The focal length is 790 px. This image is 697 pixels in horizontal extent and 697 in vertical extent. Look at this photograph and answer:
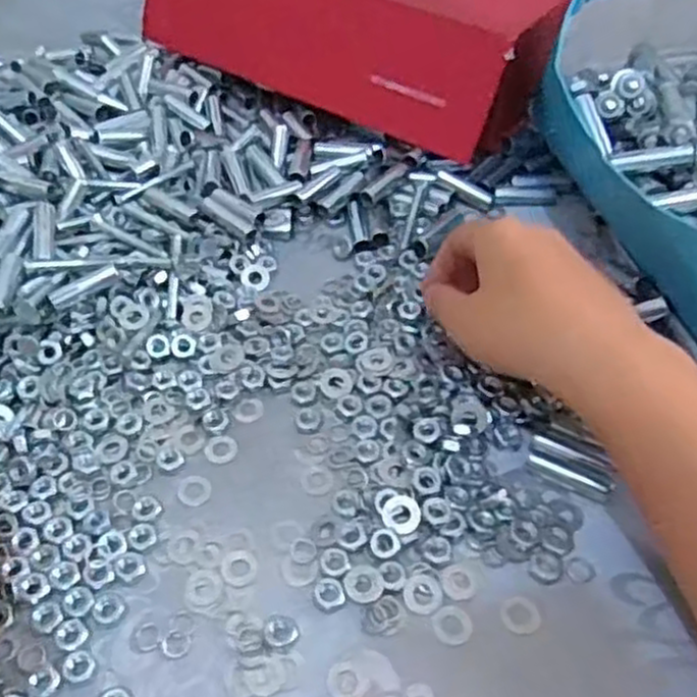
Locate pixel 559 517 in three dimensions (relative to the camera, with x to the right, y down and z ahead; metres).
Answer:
(0.094, 0.075, 0.360)

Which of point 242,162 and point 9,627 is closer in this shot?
point 9,627

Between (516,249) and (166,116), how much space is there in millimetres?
303

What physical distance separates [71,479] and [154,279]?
4.97 inches

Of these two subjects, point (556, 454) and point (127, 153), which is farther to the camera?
point (127, 153)

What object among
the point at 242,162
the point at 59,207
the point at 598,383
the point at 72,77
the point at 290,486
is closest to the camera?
the point at 598,383

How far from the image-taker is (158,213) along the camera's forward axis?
18.56 inches

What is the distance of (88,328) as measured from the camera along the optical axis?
16.76 inches

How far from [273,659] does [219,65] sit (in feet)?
1.429

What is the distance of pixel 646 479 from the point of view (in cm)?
31.1

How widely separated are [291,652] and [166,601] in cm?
5.8

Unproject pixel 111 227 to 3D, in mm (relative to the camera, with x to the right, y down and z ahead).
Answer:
(-142, -72, 460)

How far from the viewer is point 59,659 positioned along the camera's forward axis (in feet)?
1.032

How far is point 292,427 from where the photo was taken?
394 mm

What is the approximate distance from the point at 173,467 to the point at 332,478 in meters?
0.077

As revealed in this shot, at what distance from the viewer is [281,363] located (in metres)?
0.415

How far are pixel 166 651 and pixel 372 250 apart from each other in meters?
0.255

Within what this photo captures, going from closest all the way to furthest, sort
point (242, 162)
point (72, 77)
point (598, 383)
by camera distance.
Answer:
point (598, 383)
point (242, 162)
point (72, 77)

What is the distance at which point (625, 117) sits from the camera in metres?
0.430

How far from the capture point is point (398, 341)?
0.422m

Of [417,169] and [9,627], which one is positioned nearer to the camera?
[9,627]

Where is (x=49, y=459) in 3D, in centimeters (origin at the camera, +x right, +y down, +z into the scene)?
(-14.5, 5.4, 37.3)

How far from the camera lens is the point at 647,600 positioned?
1.107 feet
